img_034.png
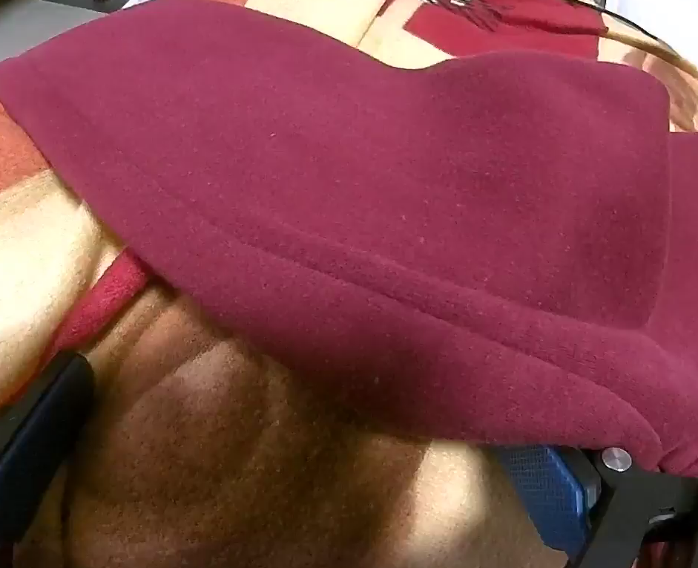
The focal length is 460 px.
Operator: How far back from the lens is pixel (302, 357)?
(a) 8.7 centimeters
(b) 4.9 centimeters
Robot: (a)
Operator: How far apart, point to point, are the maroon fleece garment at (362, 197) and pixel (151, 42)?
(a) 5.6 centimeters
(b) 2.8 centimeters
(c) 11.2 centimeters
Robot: (c)
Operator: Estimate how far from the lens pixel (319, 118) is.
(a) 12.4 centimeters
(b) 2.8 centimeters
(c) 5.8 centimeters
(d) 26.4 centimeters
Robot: (a)
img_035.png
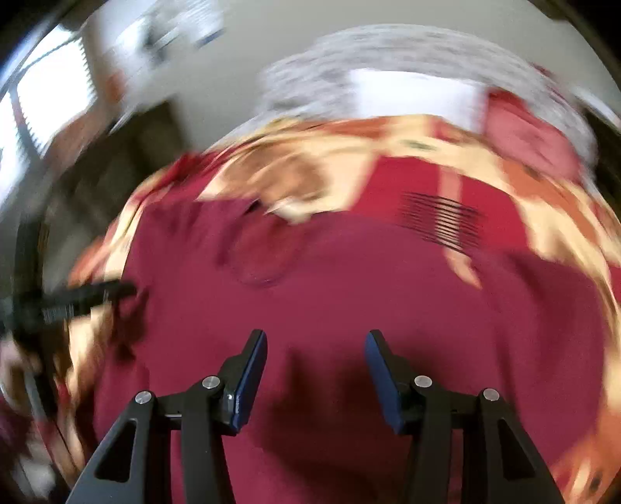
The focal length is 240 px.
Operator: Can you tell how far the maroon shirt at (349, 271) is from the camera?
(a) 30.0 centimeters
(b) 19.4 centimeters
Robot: (b)
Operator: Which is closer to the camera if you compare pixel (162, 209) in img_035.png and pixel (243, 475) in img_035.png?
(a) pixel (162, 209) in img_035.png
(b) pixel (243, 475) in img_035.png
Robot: (b)
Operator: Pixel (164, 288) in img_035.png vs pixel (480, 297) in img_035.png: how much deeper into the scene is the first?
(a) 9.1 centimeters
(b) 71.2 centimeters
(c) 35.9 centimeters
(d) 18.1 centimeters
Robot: (a)
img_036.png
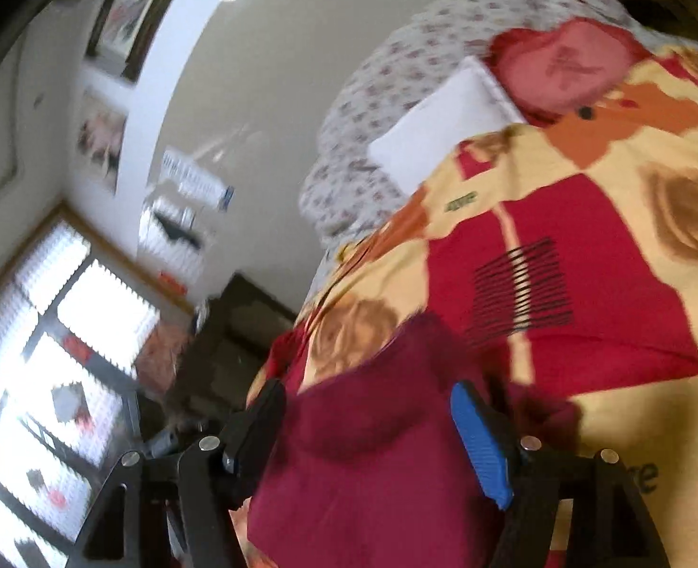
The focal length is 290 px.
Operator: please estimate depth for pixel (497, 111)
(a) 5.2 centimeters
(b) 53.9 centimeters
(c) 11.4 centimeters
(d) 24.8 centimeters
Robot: (b)
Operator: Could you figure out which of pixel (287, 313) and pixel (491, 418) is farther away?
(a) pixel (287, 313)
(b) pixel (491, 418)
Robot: (a)
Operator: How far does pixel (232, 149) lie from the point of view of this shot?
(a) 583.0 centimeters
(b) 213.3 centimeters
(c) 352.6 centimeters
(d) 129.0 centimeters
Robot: (d)
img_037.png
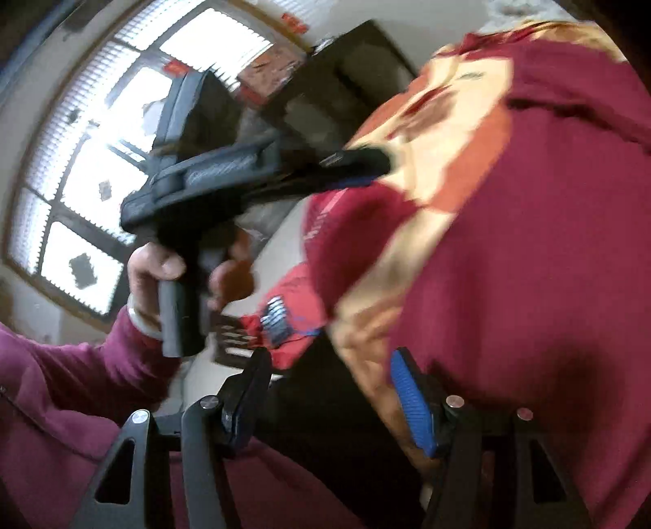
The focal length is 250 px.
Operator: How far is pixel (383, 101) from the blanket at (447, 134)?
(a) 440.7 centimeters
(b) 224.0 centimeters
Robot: (b)
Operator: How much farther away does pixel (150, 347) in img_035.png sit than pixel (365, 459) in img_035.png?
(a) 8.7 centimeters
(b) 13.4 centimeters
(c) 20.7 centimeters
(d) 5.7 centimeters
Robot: (a)
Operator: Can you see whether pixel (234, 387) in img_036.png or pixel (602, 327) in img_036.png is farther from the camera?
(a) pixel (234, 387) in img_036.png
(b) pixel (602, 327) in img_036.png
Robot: (a)
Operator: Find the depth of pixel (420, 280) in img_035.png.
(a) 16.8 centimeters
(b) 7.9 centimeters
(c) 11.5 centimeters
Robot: (a)
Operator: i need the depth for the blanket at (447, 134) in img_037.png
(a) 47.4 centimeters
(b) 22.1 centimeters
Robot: (b)
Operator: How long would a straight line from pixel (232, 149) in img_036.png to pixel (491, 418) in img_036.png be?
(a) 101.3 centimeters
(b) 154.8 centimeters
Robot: (b)
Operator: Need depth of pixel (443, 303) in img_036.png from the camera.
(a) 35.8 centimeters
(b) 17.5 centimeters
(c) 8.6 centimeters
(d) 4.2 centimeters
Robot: (a)
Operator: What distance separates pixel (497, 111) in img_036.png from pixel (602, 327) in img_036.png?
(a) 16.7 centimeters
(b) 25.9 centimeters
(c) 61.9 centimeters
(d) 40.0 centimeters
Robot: (c)
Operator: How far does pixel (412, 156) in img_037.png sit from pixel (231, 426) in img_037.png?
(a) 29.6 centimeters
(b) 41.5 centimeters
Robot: (a)
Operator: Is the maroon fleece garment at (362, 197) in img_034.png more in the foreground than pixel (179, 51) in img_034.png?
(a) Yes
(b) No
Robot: (a)
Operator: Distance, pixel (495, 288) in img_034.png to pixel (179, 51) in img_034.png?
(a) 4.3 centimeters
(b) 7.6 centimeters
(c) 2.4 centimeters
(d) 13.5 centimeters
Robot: (d)
